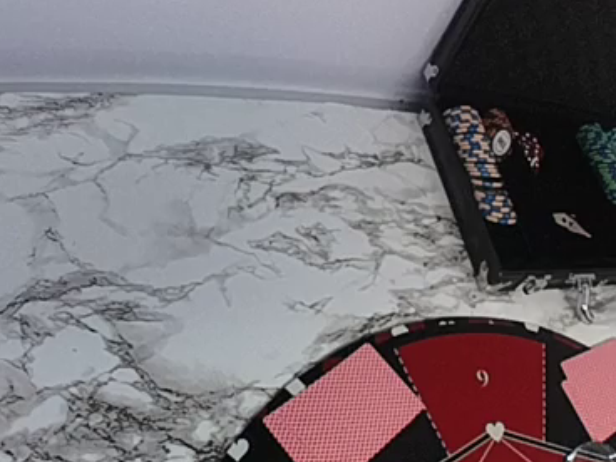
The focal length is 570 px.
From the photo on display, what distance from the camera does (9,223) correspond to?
1.235 ft

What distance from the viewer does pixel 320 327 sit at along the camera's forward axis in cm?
40.2

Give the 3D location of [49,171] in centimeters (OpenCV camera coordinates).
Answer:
(-20.2, -4.7, 41.0)

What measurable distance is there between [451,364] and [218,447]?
0.606 feet

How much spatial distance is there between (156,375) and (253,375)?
0.212 feet

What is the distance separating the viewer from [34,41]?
43.2 centimetres

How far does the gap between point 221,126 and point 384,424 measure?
11.14 inches

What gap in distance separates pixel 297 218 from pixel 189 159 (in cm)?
10.1

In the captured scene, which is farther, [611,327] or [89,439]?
[611,327]

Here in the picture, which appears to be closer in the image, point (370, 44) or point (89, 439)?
point (89, 439)

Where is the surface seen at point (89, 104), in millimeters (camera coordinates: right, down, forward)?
(-190, -109, 458)

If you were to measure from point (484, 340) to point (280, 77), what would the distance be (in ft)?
1.005

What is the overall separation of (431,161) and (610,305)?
0.229 meters

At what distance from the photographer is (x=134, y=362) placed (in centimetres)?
34.9

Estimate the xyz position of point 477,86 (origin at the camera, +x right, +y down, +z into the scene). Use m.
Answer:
(0.172, -0.148, 0.547)

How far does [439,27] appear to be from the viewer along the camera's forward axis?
20.16 inches

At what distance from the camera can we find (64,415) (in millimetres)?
315

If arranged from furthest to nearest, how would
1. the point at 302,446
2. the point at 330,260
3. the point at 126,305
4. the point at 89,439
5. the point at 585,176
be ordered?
1. the point at 585,176
2. the point at 330,260
3. the point at 126,305
4. the point at 302,446
5. the point at 89,439

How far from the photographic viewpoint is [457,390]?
0.398m

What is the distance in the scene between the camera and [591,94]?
57.9 cm

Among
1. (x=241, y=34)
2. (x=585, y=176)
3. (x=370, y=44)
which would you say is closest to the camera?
(x=241, y=34)

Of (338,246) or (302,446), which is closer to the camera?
(302,446)

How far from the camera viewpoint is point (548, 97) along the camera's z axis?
57.4 centimetres
